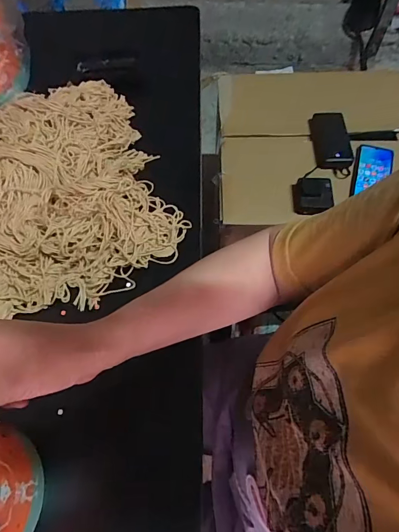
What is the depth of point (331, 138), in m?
0.886
